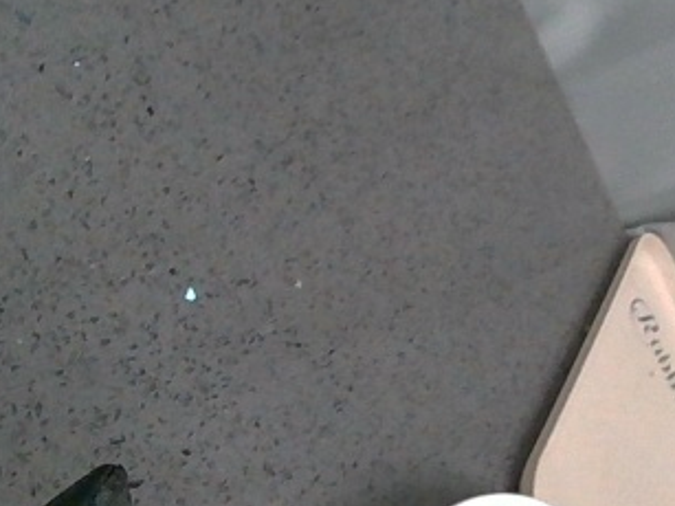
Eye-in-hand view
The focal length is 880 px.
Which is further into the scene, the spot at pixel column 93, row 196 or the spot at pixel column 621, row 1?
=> the spot at pixel column 621, row 1
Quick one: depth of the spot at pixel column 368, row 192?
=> 35.5 centimeters
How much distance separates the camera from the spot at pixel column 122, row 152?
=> 26.8 centimeters
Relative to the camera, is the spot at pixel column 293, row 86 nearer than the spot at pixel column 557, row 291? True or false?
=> true
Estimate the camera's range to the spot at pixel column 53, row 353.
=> 23.1 centimeters
